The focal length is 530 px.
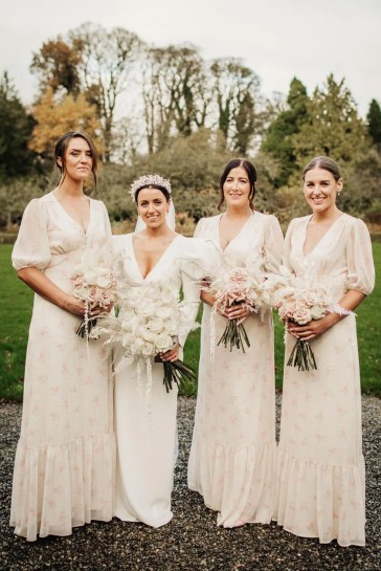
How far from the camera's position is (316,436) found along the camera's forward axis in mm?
4074

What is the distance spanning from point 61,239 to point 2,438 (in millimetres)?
3109

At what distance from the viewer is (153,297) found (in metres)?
3.88

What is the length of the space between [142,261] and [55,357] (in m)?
1.01

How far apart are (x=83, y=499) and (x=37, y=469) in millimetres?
460

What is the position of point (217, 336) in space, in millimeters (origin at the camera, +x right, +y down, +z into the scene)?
(228, 437, 4539)

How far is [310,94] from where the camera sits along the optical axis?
142 feet

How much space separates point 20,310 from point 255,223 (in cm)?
939

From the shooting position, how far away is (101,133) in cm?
3631

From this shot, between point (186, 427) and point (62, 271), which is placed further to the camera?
point (186, 427)

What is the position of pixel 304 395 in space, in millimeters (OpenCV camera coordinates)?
(882, 854, 4144)

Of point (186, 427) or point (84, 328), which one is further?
point (186, 427)

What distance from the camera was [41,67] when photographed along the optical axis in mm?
42441

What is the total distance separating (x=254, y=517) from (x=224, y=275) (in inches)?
78.3

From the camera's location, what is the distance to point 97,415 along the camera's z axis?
13.8ft

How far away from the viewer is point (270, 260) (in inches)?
175

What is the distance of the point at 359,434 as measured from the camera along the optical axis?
13.5ft

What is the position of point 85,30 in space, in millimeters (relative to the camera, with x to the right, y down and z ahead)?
(-7972, -19279, 39984)

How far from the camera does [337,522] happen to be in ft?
13.2

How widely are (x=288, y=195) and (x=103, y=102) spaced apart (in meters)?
17.9

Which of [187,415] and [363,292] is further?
[187,415]
